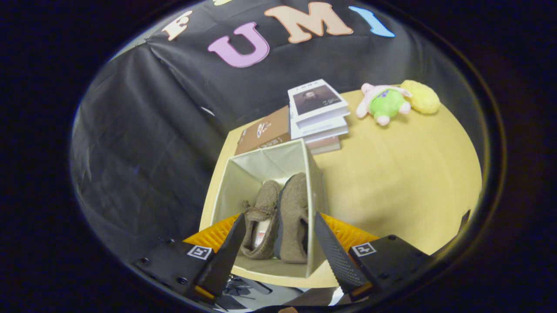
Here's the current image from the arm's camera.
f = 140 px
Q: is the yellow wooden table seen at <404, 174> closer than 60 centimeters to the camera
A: yes
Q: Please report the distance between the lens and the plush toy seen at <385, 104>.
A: 32.6 centimeters
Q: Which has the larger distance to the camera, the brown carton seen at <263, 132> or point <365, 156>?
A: the brown carton seen at <263, 132>
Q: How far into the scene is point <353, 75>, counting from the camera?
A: 61.1 centimeters
